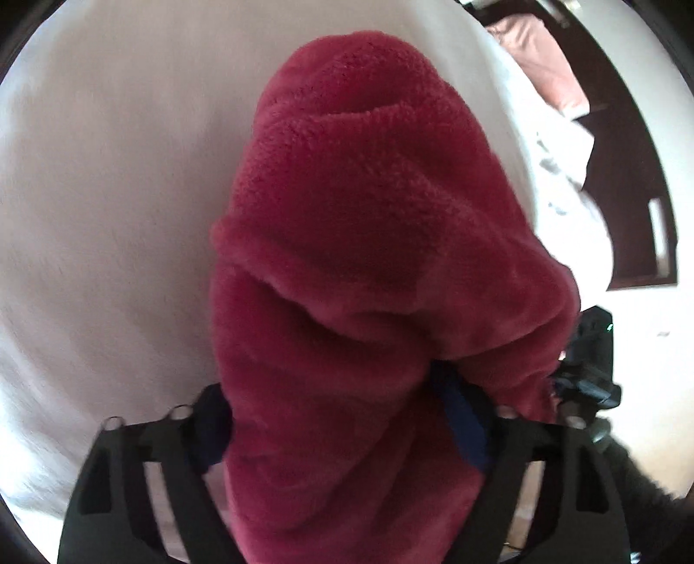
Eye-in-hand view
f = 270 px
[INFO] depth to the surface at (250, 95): 11.3 centimeters
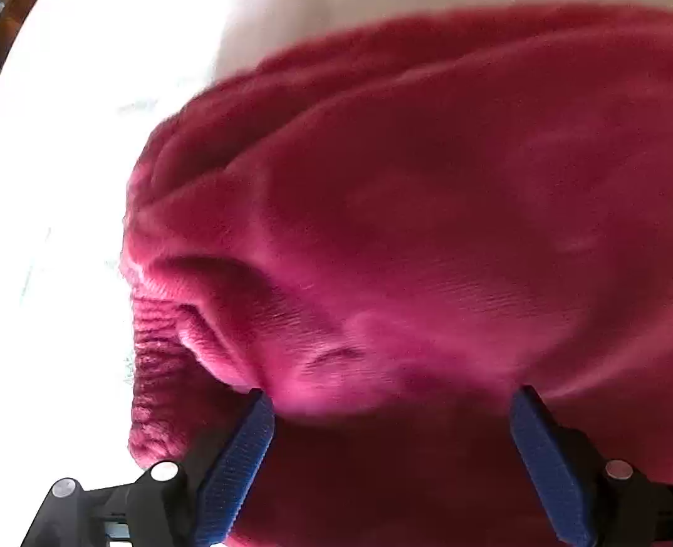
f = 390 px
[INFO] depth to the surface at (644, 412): 10.1 centimeters
